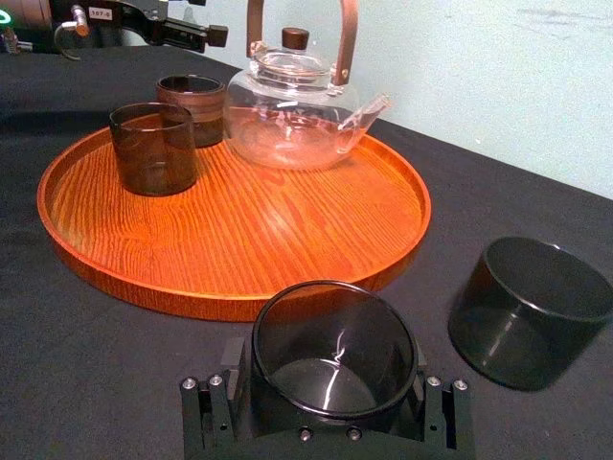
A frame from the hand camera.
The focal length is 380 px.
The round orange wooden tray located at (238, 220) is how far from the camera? 0.305 m or so.
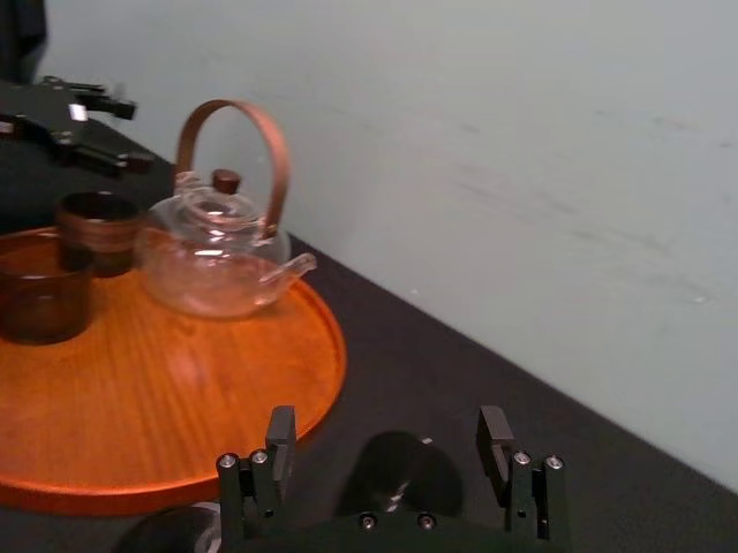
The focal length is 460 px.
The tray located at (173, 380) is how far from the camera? 0.341 m or so.
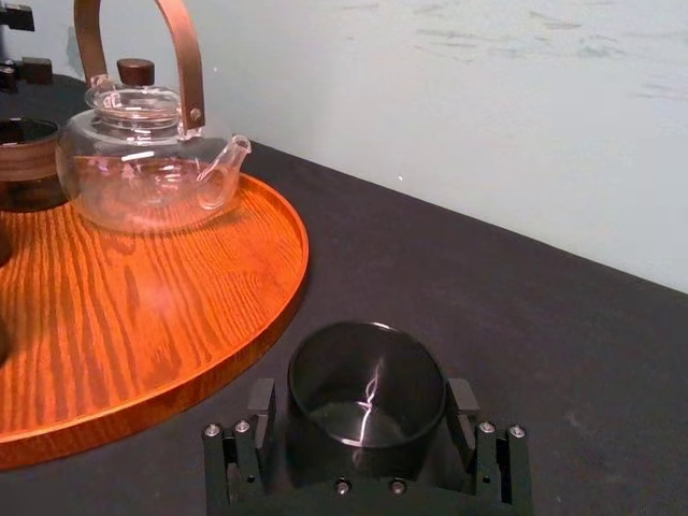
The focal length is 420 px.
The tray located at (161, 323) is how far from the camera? 0.265 m or so.
